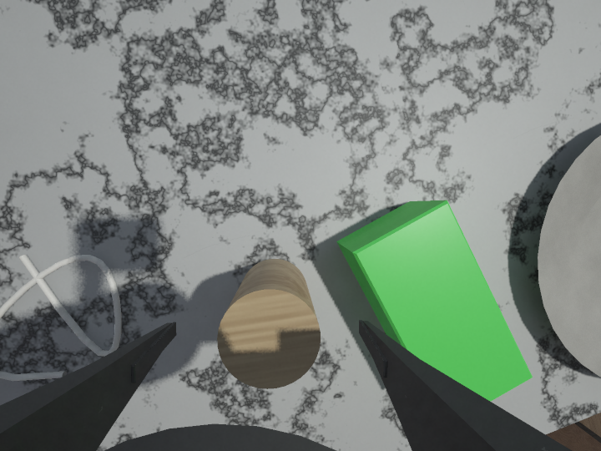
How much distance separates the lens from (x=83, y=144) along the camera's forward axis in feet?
0.62

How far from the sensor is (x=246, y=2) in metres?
0.19

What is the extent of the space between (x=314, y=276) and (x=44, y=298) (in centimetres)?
19.0

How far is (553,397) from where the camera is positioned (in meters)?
0.22

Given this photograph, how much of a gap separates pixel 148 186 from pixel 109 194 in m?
0.03

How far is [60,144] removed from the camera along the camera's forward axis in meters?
0.19

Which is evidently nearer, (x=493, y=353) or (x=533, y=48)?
(x=493, y=353)

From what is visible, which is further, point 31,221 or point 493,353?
point 31,221

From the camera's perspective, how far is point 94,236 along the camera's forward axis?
19.3 centimetres

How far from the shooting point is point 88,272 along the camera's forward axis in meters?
0.19

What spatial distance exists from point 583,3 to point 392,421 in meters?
0.34

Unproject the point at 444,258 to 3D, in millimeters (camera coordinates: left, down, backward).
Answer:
(-82, 19, -158)

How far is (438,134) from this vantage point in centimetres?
20.3

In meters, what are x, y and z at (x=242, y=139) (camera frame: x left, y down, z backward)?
(0.041, -0.060, -0.194)

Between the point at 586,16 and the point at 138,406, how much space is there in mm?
436

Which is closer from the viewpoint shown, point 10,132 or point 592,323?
point 10,132

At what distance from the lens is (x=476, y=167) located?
0.21 m

